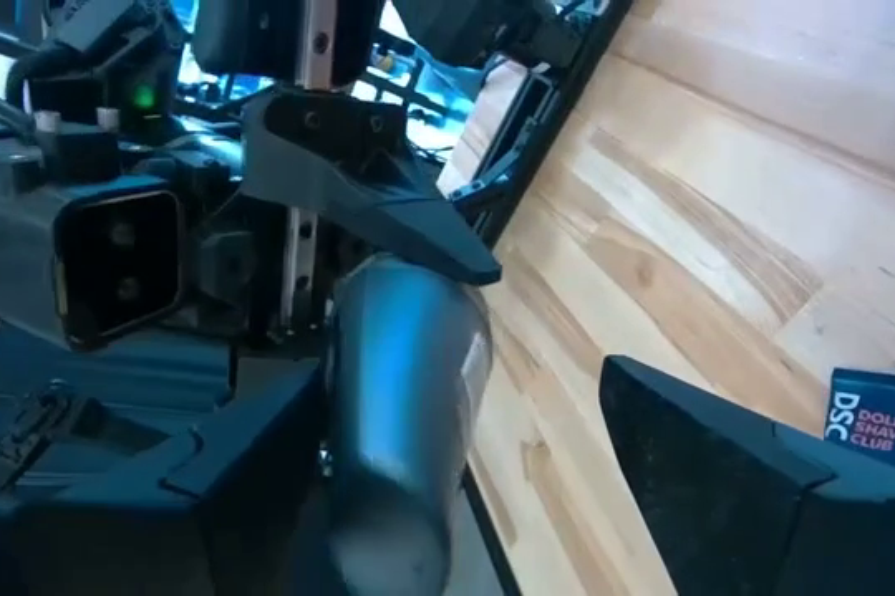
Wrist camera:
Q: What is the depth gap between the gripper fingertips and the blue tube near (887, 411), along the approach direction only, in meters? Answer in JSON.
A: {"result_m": 0.114}
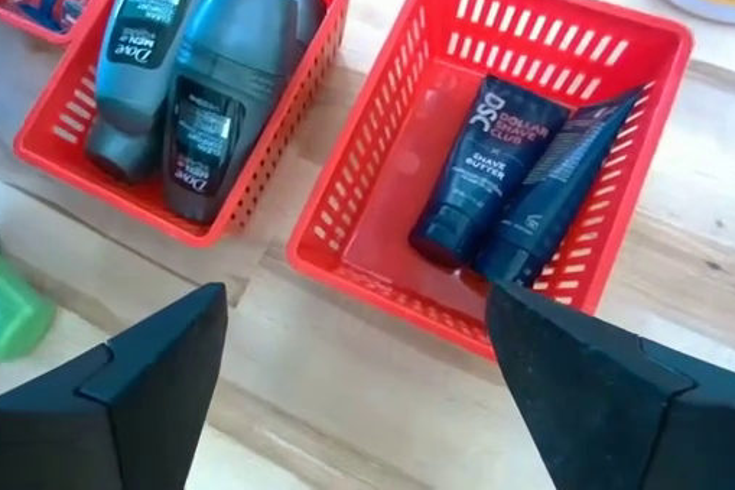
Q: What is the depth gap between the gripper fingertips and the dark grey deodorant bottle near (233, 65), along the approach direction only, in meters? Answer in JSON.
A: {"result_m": 0.101}
